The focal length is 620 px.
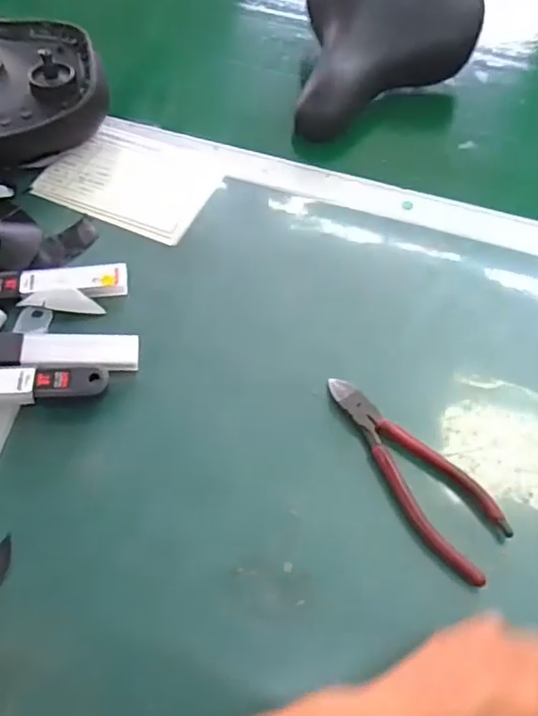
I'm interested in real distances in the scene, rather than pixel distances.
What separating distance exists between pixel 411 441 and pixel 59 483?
23.6 cm

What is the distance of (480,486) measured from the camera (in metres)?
0.413

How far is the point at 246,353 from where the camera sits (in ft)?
1.546

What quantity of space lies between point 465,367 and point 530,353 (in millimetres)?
54

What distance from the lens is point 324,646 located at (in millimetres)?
371

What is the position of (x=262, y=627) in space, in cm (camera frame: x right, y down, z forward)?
(-0.4, 16.1, 37.4)

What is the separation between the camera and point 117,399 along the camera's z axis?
43.7 centimetres

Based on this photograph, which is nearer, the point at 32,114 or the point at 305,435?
the point at 305,435

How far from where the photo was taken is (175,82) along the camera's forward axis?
103.1cm

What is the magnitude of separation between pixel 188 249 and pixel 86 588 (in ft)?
0.903

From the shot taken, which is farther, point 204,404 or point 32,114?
point 32,114

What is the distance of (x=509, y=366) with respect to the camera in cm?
46.9

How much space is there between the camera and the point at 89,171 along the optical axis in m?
0.577

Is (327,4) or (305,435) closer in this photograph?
(305,435)

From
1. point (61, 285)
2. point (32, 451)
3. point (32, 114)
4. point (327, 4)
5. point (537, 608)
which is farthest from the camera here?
point (327, 4)

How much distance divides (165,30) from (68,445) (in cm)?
86.6

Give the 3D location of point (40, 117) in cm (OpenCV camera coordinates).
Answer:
(-20.8, -21.9, 55.6)

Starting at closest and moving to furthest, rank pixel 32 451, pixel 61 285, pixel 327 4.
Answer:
1. pixel 32 451
2. pixel 61 285
3. pixel 327 4

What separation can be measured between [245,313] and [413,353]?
0.134 m

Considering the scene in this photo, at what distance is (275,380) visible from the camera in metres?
0.459

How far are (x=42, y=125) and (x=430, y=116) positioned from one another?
1.450 ft

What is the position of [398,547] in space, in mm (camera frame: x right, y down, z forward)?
(82, 119, 392)

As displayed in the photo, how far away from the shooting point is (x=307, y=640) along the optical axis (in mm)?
372
